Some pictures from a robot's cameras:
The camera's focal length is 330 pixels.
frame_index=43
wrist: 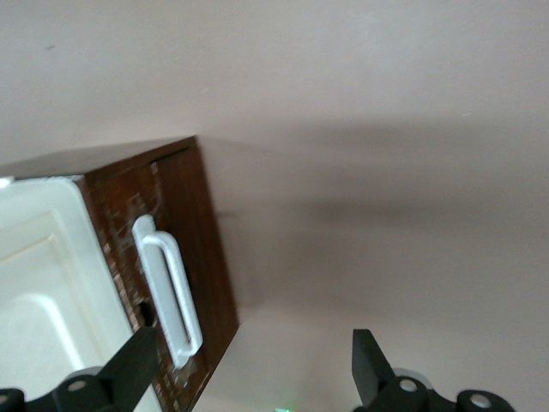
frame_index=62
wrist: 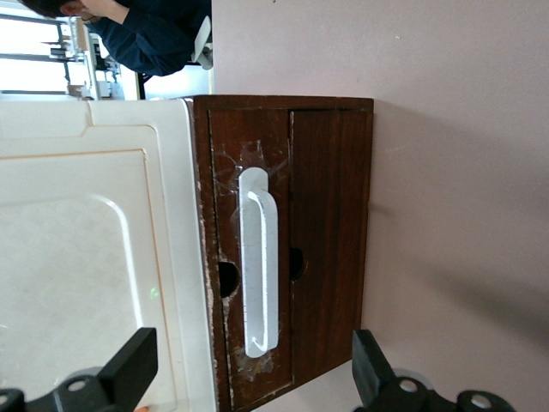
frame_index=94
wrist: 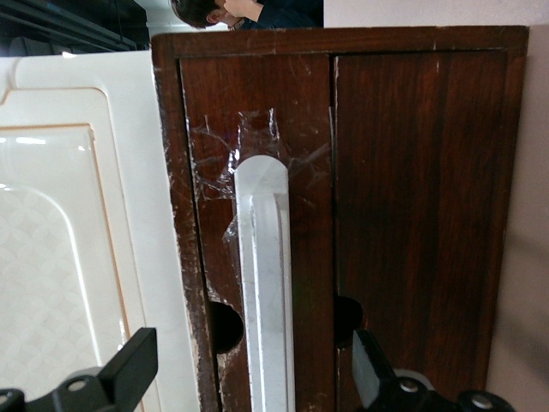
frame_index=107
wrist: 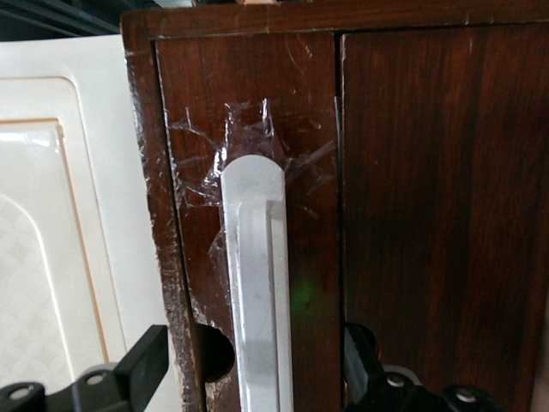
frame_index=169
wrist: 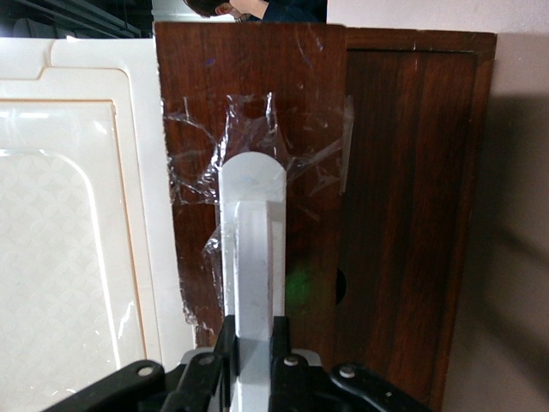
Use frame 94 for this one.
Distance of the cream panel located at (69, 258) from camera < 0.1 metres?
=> No.
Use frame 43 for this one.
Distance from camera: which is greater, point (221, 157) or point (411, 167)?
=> Point (221, 157).
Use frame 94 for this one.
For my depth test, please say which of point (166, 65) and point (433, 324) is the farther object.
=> Point (433, 324).
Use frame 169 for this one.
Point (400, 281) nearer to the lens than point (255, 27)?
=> No.
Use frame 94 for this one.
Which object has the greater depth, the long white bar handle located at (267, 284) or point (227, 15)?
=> Point (227, 15).
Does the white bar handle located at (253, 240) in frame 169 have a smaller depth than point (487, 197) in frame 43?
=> Yes.
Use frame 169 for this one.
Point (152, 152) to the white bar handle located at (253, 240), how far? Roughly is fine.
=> 0.13 metres.
